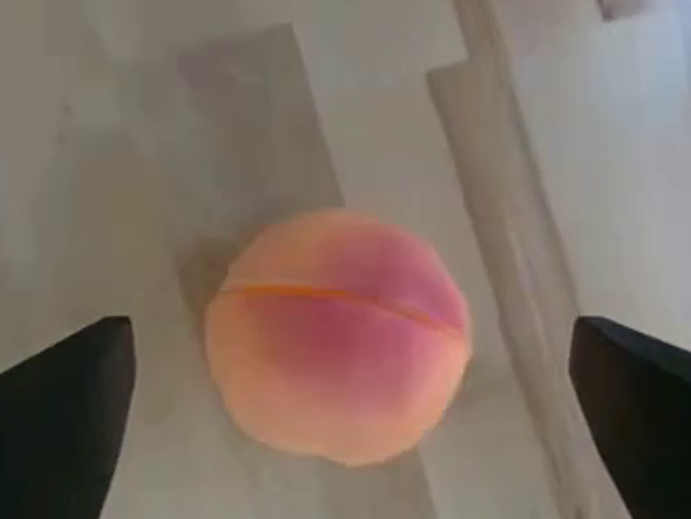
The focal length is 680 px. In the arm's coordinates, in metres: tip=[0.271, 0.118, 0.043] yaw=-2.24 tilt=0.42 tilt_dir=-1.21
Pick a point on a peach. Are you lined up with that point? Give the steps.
Peach: pixel (338, 335)
Spot straight below the gripper: (348, 332)
Error right in the image ~ -0.002 m
Error up in the image ~ -0.001 m
Image right, in the arm's axes = (cos(yaw), sin(yaw)) = (cos(-2.24), sin(-2.24)) = (-0.620, -0.784)
Image up, in the arm's axes = (-sin(yaw), cos(yaw)) = (0.784, -0.620)
Move = error right * image right + error up * image up = -0.002 * (-0.620, -0.784) + (-0.001) * (0.784, -0.620) = (0.000, 0.002) m
Goal = tip + move = (0.271, 0.118) + (0.000, 0.002) = (0.271, 0.120) m
Length of the move = sqrt(0.000**2 + 0.002**2) = 0.002 m
Lined up (within 0.02 m)? 0.002 < 0.02, so yes
